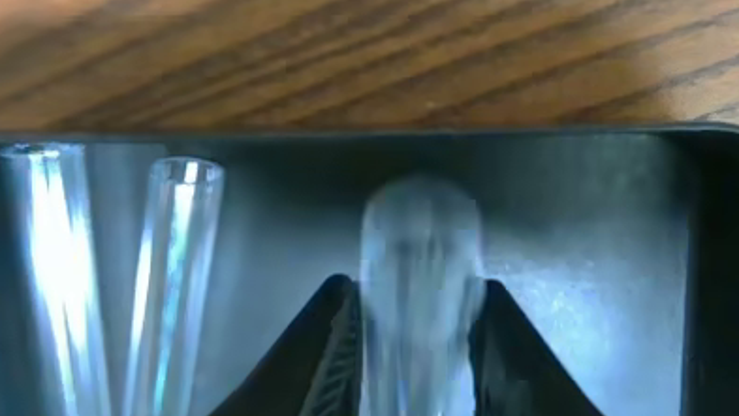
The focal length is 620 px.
L/R offset to the test tube seen at (179,232) (millimeters; count right as positive): -64
fingertips to the test tube seen at (179,232) along approach axis (millimeters): 46
